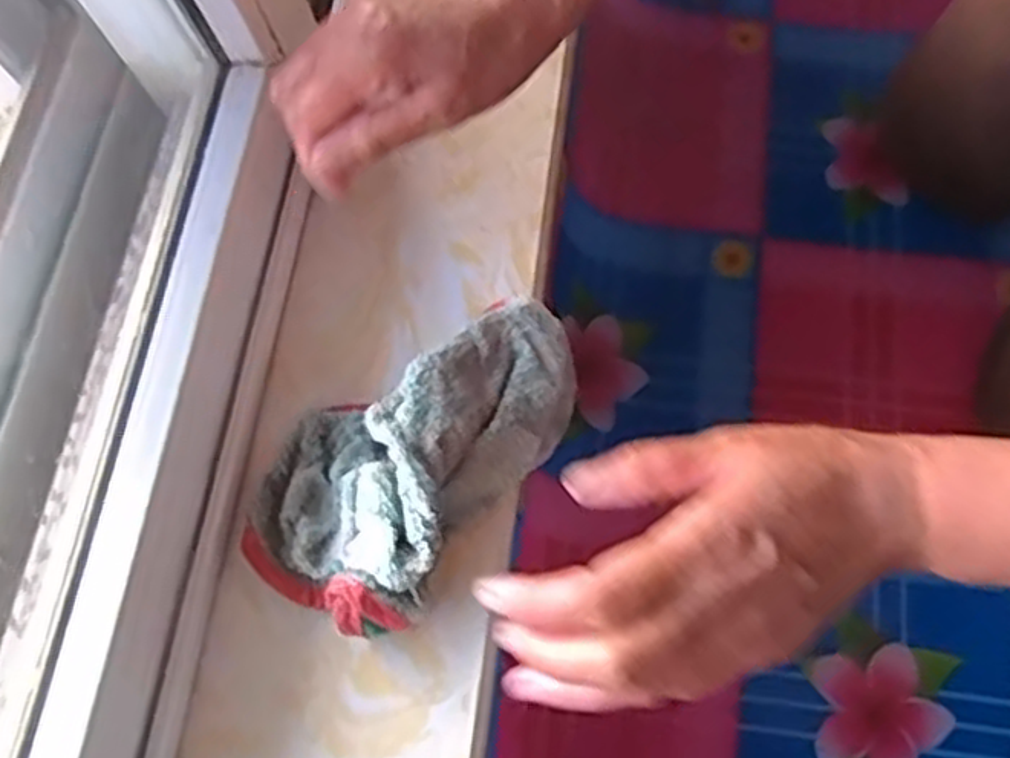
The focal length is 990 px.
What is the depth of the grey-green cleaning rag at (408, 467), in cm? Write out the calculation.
Opposite edges: (538, 302), (289, 599)
True size ≈ 17.6 cm
Size in the image = √((538 − 289)² + (599 − 302)²) = 388 px
Distance from the camera = focal length × true size ÷ size in the image = 990 × 17.6 ÷ 388 = 44.9 cm
